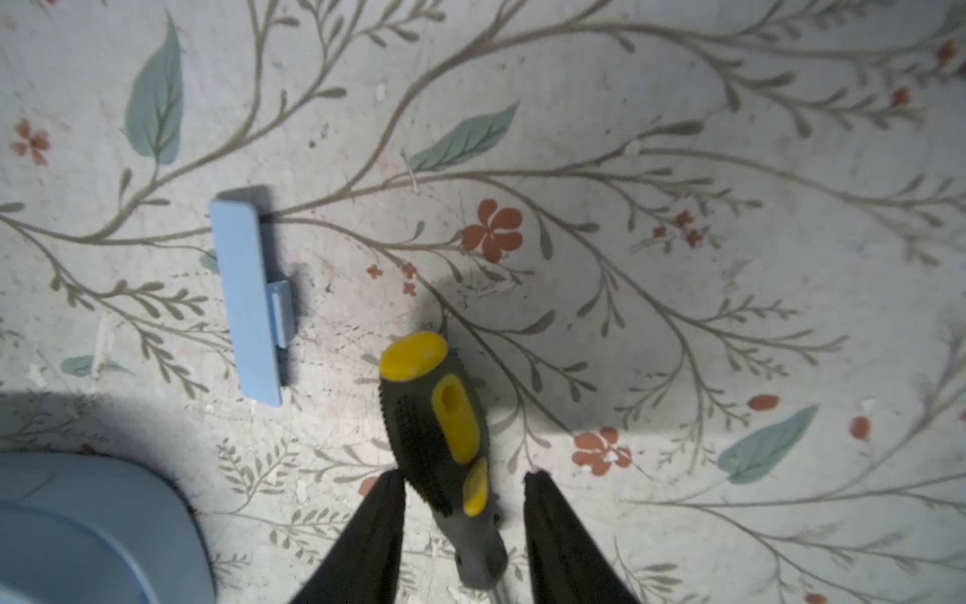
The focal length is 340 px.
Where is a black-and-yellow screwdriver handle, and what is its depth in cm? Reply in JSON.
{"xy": [434, 416], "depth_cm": 8.8}
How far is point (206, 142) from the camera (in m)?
0.091
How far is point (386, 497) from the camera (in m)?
0.082
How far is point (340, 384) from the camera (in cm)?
11.2
